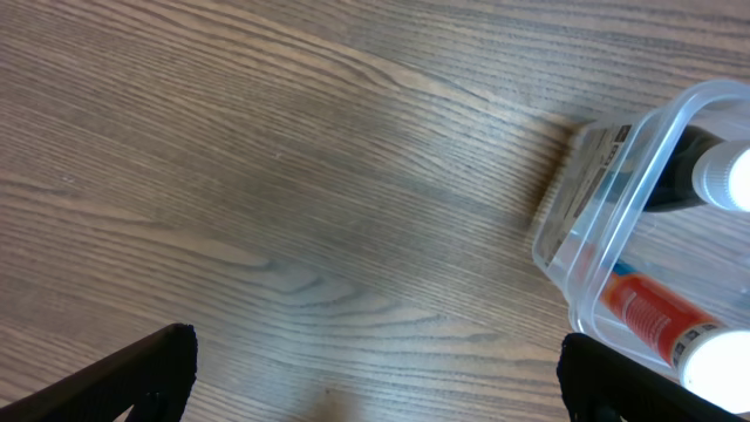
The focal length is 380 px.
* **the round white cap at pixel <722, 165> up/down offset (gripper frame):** up: 0.02 metres
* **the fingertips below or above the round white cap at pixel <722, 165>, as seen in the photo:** below
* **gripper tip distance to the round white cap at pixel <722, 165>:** 0.16 metres
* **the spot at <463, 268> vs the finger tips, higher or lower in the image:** higher
